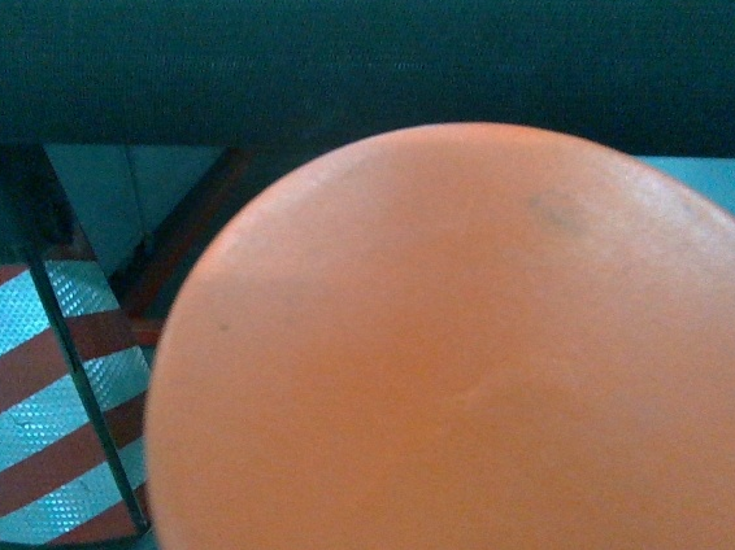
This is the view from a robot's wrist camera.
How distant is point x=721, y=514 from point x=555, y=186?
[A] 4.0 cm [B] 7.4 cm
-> A
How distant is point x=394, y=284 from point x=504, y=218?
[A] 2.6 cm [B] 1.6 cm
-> B
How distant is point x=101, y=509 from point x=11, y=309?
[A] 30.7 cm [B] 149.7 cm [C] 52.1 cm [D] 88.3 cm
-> A
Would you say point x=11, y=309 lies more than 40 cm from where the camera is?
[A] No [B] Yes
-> B
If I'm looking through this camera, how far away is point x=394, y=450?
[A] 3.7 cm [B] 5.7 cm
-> B
